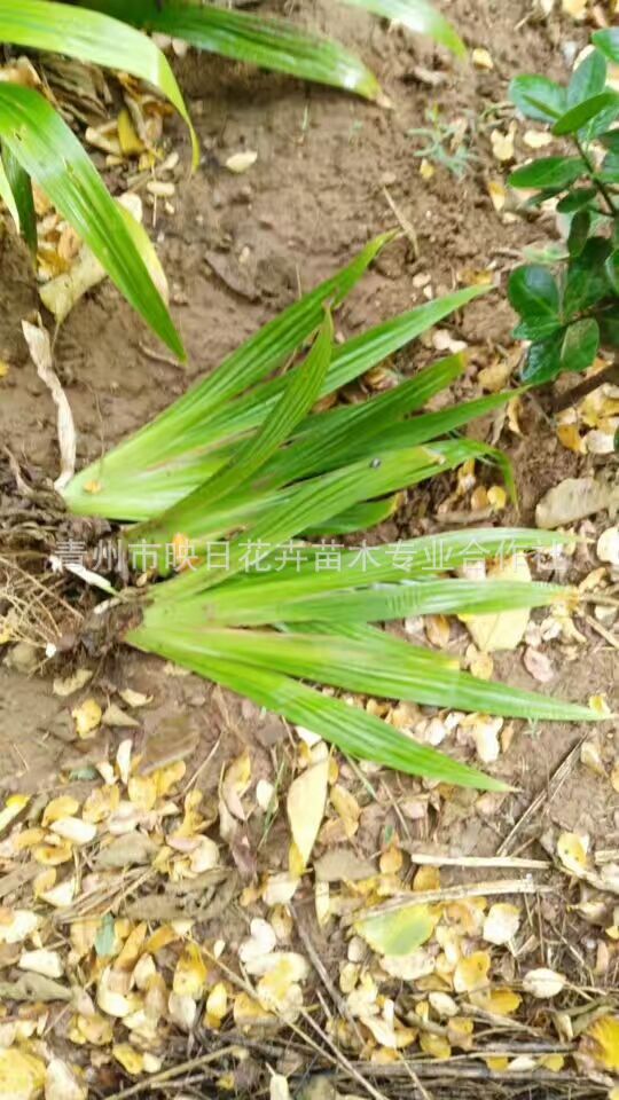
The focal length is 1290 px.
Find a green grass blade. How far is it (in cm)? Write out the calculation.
Pixel: (373, 670)
Endpoints: (146, 622), (596, 715)
Size in pixels = sqrt((596 - 146)^2 + (715 - 622)^2) = 460 px
Actual size: about 31.3 cm
Depth = focal length * actual size / size in pixels = 1290 * 31.3 / 460 = 87.8 cm
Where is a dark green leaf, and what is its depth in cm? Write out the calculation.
Pixel: (587, 277)
Endpoints: (571, 316), (602, 237)
Size in pixels = sqrt((602 - 571)^2 + (316 - 237)^2) = 85 px
Actual size: about 5.3 cm
Depth = focal length * actual size / size in pixels = 1290 * 5.3 / 85 = 80.4 cm
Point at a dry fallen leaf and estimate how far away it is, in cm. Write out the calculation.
Pixel: (308, 803)
Endpoints: (295, 871), (321, 743)
Size in pixels = sqrt((321 - 295)^2 + (871 - 743)^2) = 131 px
Actual size: about 9.0 cm
Depth = focal length * actual size / size in pixels = 1290 * 9.0 / 131 = 88.6 cm
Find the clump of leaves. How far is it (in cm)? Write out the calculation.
Pixel: (294, 496)
Endpoints: (229, 359), (445, 780)
Size in pixels = sqrt((445 - 229)^2 + (780 - 359)^2) = 473 px
Actual size: about 32.4 cm
Depth = focal length * actual size / size in pixels = 1290 * 32.4 / 473 = 88.4 cm
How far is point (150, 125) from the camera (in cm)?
97.2
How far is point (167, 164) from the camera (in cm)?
97.1
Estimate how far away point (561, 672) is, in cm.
92.6
